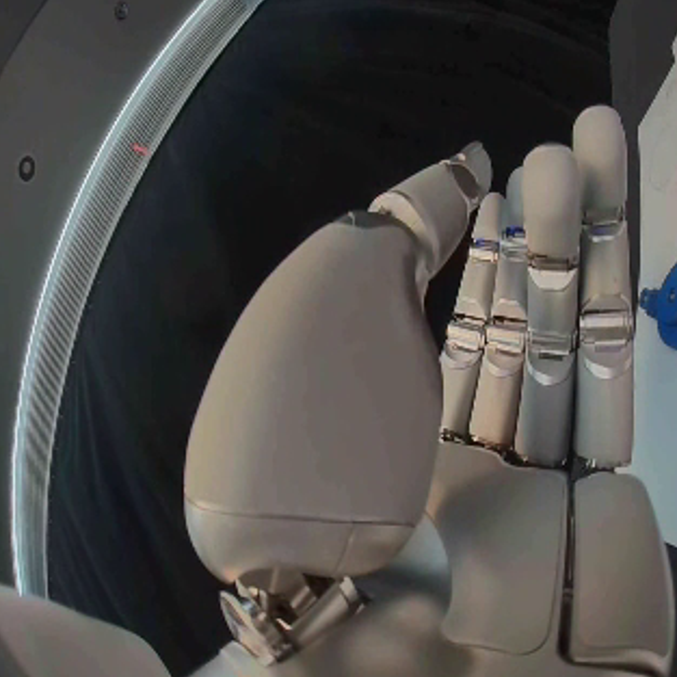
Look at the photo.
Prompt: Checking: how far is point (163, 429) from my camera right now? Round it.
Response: 87 cm

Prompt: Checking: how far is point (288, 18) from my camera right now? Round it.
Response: 110 cm

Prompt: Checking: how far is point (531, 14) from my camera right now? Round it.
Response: 63 cm

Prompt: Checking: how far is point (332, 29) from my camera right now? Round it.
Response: 95 cm

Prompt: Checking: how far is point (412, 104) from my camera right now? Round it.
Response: 72 cm

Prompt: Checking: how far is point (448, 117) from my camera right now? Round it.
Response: 67 cm

